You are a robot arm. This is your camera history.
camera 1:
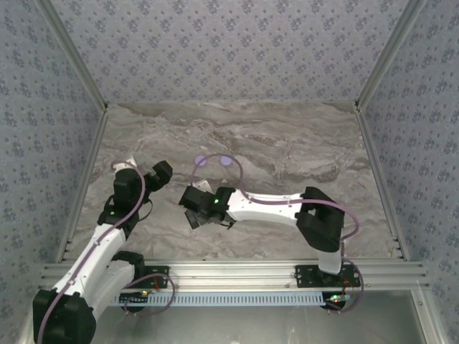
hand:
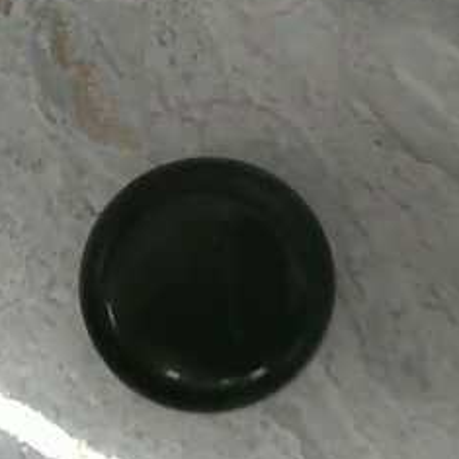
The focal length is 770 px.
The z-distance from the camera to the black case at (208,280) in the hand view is 14.5 cm.
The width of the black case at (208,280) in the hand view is 4.8 cm.
